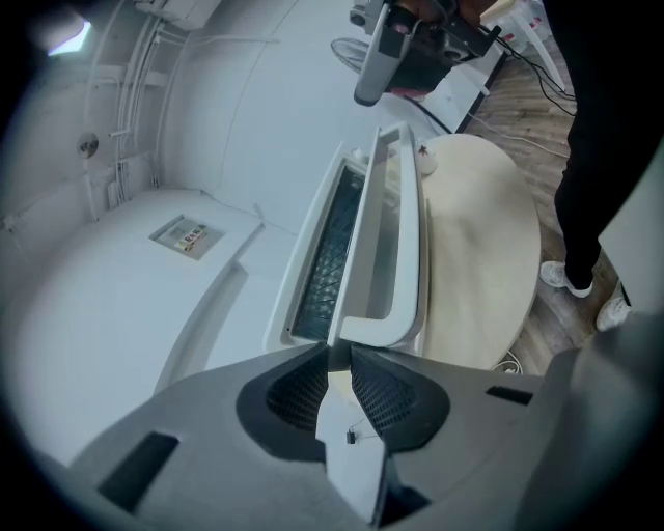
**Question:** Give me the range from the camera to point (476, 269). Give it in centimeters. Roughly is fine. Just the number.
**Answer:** 22

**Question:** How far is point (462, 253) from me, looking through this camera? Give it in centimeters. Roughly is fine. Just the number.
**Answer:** 25

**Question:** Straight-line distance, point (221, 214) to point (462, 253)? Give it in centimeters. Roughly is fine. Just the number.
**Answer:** 188

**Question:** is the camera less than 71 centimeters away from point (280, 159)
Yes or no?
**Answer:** No

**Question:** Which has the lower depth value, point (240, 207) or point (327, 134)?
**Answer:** point (327, 134)

